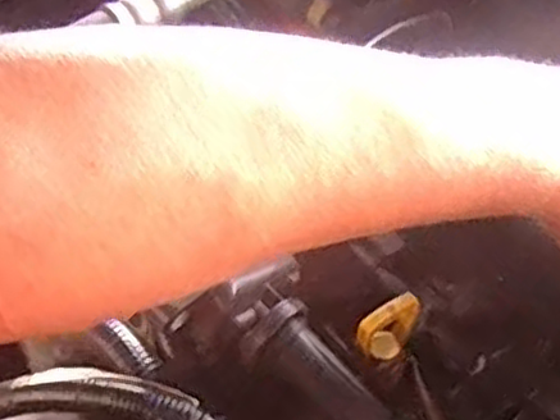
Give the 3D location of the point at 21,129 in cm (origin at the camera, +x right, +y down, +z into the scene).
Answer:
(-5.9, -1.9, 19.9)

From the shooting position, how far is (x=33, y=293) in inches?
8.32

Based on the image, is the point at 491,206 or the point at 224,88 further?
the point at 491,206

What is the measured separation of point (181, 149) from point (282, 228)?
39 mm

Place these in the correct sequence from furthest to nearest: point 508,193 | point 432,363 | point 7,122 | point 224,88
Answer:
1. point 432,363
2. point 508,193
3. point 224,88
4. point 7,122

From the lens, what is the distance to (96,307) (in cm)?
22.5

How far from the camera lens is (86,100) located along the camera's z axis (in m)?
0.207

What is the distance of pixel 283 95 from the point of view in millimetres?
228

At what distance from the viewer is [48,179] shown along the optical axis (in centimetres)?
20.2

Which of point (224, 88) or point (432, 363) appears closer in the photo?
point (224, 88)

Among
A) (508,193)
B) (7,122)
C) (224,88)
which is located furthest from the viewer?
(508,193)

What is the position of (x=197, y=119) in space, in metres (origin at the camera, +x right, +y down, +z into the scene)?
(-0.021, -0.023, 0.217)

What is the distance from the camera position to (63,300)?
0.217m

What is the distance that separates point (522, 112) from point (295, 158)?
0.282 feet

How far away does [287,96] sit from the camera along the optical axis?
229 millimetres

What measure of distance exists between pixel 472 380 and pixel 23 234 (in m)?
0.243

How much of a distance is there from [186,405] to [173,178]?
16.0cm

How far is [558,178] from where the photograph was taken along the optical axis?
0.836ft

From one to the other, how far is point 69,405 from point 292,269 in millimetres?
109

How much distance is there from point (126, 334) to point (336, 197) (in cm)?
18.4

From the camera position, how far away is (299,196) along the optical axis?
0.763ft

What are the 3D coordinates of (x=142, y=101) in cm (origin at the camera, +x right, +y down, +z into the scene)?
(-3.4, -2.7, 21.3)

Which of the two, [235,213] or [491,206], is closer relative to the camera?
[235,213]
